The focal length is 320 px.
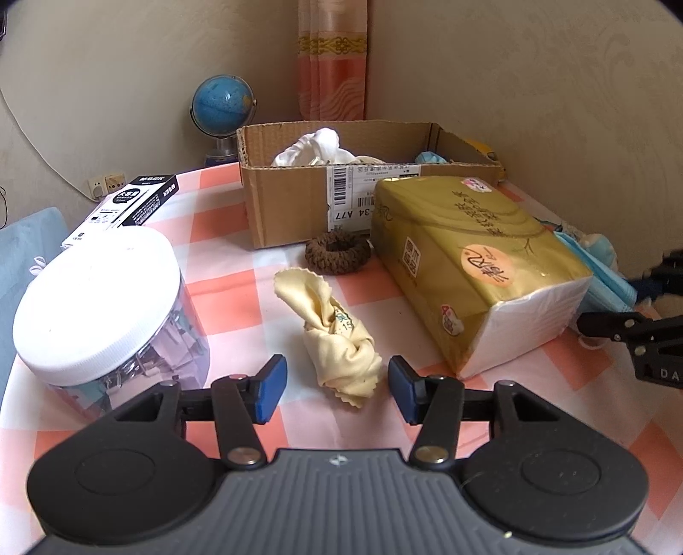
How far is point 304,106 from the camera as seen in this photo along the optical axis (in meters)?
0.824

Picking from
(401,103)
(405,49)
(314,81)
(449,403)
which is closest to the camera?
(449,403)

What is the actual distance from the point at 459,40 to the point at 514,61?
136 mm

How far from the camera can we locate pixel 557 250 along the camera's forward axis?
0.159 m

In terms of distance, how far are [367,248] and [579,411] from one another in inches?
7.47

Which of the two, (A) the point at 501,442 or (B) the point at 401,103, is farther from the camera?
(B) the point at 401,103

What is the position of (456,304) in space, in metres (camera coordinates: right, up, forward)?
(0.059, -0.009, 0.150)

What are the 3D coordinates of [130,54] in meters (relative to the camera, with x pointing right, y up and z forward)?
(-0.729, 0.822, 0.705)

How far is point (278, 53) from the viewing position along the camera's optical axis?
91.9 cm

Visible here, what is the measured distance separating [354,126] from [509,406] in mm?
327

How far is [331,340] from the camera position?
0.143 meters

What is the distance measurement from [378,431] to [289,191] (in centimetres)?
16.6

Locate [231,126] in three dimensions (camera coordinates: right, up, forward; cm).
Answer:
(-34.4, 52.2, 89.8)

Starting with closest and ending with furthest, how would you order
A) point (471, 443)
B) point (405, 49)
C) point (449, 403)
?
1. point (449, 403)
2. point (471, 443)
3. point (405, 49)

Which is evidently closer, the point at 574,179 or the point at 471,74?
the point at 574,179

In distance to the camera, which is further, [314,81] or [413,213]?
[314,81]

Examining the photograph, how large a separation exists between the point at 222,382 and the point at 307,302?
0.069 meters

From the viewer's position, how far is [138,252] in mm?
138

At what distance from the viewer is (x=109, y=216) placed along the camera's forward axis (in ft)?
0.874

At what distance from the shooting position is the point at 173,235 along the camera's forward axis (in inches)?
10.77

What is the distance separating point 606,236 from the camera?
0.265 meters

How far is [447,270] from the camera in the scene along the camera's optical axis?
0.154 m

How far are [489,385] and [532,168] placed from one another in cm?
34.3
